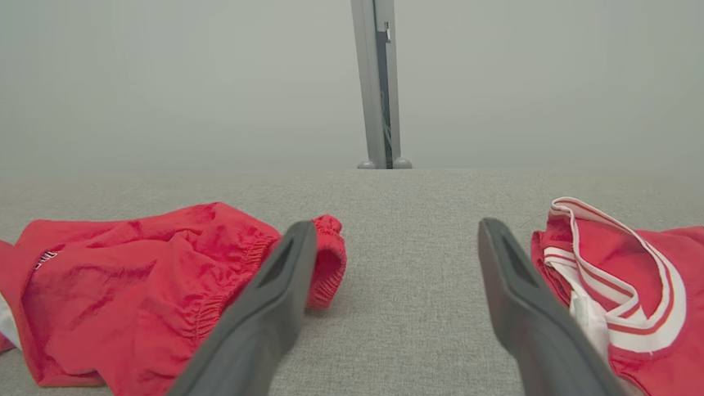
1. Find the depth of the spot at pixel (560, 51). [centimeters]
66.9
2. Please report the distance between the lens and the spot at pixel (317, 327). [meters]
0.300
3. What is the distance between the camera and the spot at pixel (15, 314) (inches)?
11.3
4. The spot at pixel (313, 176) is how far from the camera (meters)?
0.531
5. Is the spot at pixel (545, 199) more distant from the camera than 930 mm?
Nope
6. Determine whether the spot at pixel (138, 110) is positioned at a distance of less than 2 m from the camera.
Yep
